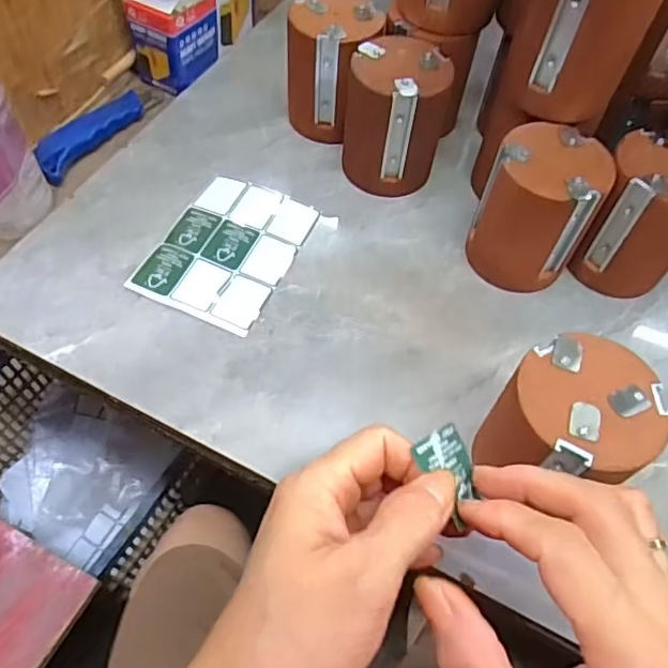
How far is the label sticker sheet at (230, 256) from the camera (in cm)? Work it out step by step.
Opposite edges: (124, 284), (337, 219)
Real size: about 17.7 cm
Size in the image = sqrt((337 - 124)^2 + (284 - 219)^2) = 223 px
Focal length: about 600 px
Distance from the camera = focal length * real size / size in the image = 600 * 17.7 / 223 = 47.6 cm
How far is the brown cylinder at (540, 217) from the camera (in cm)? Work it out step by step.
Opposite edges: (574, 129), (495, 286)
Real size: about 13.1 cm
Size in the image = sqrt((574 - 495)^2 + (286 - 129)^2) = 176 px
Distance from the camera = focal length * real size / size in the image = 600 * 13.1 / 176 = 44.7 cm
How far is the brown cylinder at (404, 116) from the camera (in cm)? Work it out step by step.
Opposite edges: (405, 36), (381, 196)
Real size: about 13.4 cm
Size in the image = sqrt((405 - 381)^2 + (196 - 36)^2) = 162 px
Distance from the camera = focal length * real size / size in the image = 600 * 13.4 / 162 = 49.6 cm
